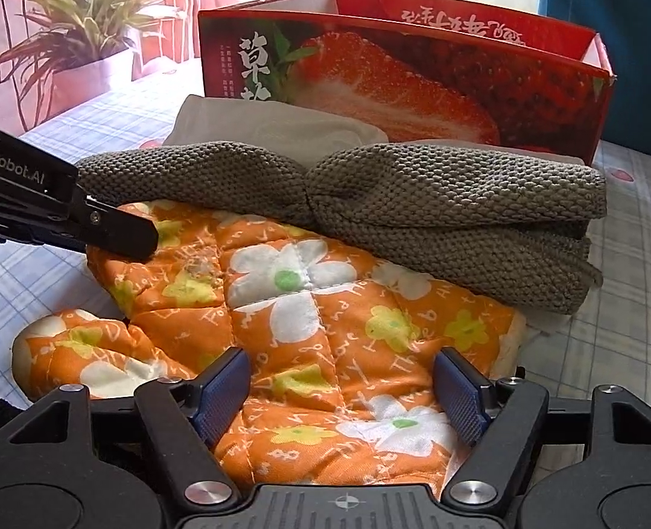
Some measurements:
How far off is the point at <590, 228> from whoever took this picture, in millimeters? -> Looking through the camera, the point at <590, 228> is about 300 mm away.
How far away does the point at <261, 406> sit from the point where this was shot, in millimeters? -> The point at <261, 406> lies at roughly 149 mm from the camera.
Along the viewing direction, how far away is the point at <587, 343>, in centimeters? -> The camera sees the point at <587, 343> at a depth of 21.7 cm.
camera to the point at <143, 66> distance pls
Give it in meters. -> In this image, the depth of the point at <143, 66> is roughly 0.618 m.
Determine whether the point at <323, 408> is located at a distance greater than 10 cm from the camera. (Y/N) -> Y
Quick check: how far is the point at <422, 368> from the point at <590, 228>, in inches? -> The point at <590, 228> lies at a distance from the point at <422, 368> of about 8.9 in.
